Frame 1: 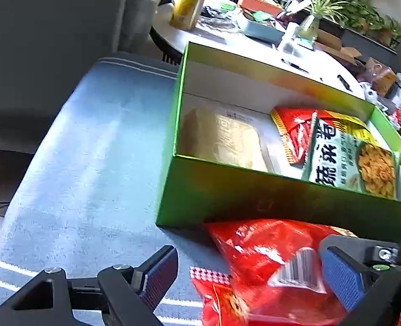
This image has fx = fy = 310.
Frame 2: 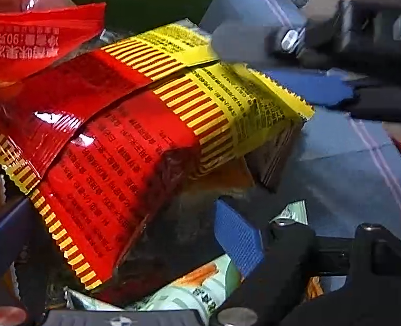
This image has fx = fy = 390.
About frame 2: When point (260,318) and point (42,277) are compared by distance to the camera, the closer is point (260,318).
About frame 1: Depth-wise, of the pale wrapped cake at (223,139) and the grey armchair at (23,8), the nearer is the pale wrapped cake.
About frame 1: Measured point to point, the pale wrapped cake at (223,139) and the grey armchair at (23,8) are 374 mm apart.
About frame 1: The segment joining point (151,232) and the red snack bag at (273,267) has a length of 100 mm.
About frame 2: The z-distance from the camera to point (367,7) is 116 mm.
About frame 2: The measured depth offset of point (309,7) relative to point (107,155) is 1937 mm.
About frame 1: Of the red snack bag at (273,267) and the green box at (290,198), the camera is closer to the red snack bag.
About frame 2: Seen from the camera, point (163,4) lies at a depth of 256 mm.
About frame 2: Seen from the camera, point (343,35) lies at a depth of 123 mm.
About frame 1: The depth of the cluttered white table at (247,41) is 943 mm.
